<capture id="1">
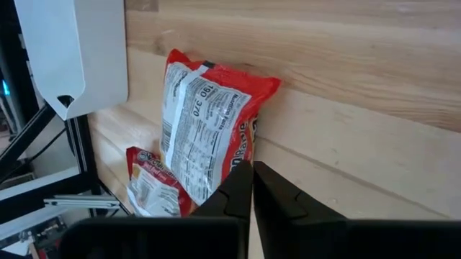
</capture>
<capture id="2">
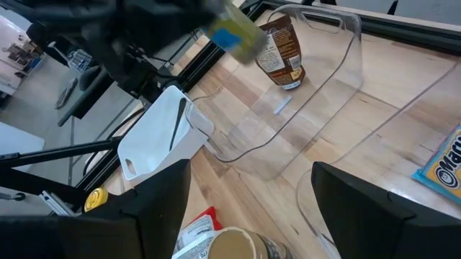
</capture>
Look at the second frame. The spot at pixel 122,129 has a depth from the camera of 72.0 cm.
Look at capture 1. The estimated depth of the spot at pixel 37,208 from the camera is 47.2 cm.
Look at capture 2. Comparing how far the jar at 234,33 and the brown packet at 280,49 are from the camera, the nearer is the jar.
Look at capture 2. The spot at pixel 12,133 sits 330.9 cm from the camera.
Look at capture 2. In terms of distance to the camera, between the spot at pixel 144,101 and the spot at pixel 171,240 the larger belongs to the spot at pixel 144,101.
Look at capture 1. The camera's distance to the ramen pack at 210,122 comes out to 17.1 cm.
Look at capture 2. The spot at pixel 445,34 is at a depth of 30.6 cm.
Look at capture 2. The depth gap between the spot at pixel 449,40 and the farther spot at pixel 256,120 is 14.5 cm.
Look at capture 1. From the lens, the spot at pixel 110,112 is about 39.5 cm away.
